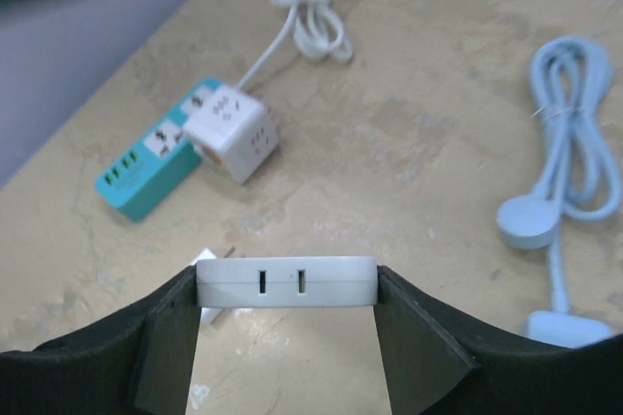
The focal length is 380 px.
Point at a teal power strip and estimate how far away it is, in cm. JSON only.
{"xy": [139, 179], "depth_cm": 34.6}
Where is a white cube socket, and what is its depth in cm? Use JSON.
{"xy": [230, 128], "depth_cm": 31.5}
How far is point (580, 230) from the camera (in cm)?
27.6
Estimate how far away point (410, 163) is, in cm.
33.0
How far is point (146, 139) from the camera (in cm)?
36.7
